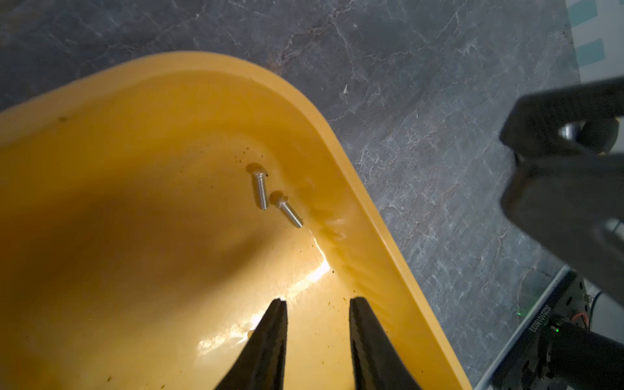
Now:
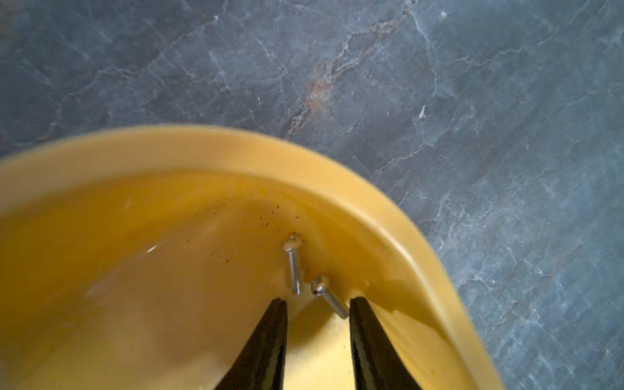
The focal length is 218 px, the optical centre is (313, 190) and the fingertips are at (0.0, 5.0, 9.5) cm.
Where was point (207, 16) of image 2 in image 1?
[191, 14]
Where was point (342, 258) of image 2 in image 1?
[295, 184]
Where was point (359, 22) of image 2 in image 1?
[299, 26]
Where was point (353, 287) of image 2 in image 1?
[305, 204]
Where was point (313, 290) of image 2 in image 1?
[277, 206]
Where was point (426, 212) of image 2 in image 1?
[353, 158]
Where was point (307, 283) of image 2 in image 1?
[272, 204]
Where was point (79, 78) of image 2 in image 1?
[94, 49]
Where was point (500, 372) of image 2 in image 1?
[412, 273]
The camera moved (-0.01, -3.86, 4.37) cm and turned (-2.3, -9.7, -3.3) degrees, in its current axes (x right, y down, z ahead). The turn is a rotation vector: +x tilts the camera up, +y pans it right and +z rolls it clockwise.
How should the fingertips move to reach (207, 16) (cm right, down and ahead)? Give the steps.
Same point in image 1: (191, 14)
Lens distortion: small
Without the rotation = (191, 14) rotated by (2.3, 9.7, 3.3) degrees = (242, 7)
Disparity in x = 242 - 207 = 35 px
Pixels from centre = 242 - 313 = -71 px
Depth = (focal length * move right - pixels from centre * move ahead) / disparity = (218 * (-0.01) - (-71) * 4.37) / 35 = (-2.18 - (-310.27)) / 35 = 308.09 / 35 = 8.8 cm
Right of the camera ≈ -4.3 cm
Down from the camera ≈ -6.6 cm
Offset = (right, down, depth) - fingertips = (-4.3, -6.6, 8.8) - (0.0, 5.0, 9.5) = (-4.3, -11.6, -0.7) cm
If I closed now, would that point be between the fingertips? no
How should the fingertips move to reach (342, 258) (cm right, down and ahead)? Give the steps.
Same point in image 1: (295, 184)
Lens distortion: small
Without the rotation = (295, 184) rotated by (2.3, 9.7, 3.3) degrees = (333, 175)
Disparity in y = 175 - 258 = -83 px
Pixels from centre = 175 - 190 = -15 px
Depth = (focal length * move down - pixels from centre * move ahead) / disparity = (218 * (-3.86) - (-15) * 4.37) / (-83) = (-841.48 - (-65.55)) / (-83) = -775.93 / (-83) = 9.3 cm
Right of the camera ≈ 1.2 cm
Down from the camera ≈ 2.7 cm
Offset = (right, down, depth) - fingertips = (1.2, 2.7, 9.3) - (0.0, 5.0, 9.5) = (1.2, -2.3, -0.2) cm
If I closed now, would that point be between the fingertips? no
